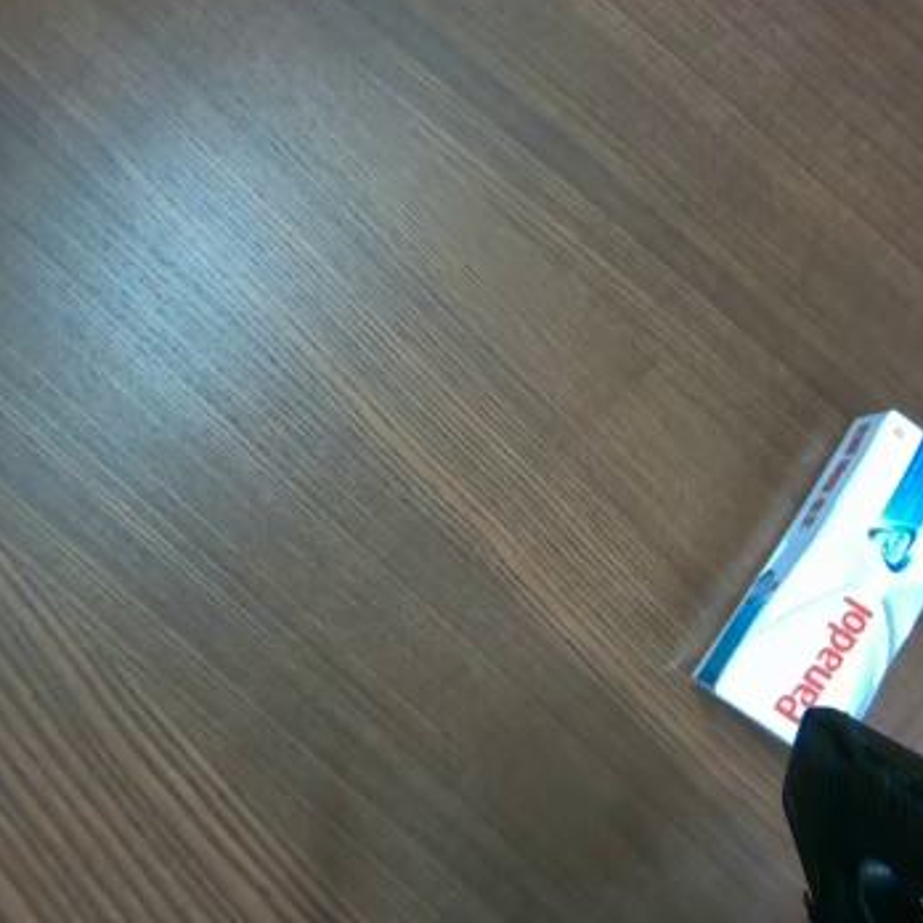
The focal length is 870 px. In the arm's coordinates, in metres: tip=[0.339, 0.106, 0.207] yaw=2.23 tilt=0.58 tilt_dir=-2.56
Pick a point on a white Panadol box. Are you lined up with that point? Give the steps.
White Panadol box: at (903, 499)
Going straight down, the gripper lands at: (341, 611)
Gap right in the image ≈ 0.196 m
Gap up in the image ≈ 0.041 m
Image right, in the arm's axes = (cos(yaw), sin(yaw)) = (cos(2.23), sin(2.23)) = (-0.612, 0.790)
Image up, in the arm's axes = (-sin(yaw), cos(yaw)) = (-0.790, -0.612)
Move = gap right × image right + gap up × image up = 0.196 × (-0.612, 0.790) + 0.041 × (-0.790, -0.612) = (-0.152, 0.130) m
New position = tip + move = (0.339, 0.106) + (-0.152, 0.130) = (0.187, 0.236) m
Length of the move = √((-0.152)² + 0.130²) = 0.200 m
Lined up (within 0.02 m)? 0.200 ≥ 0.02, so no
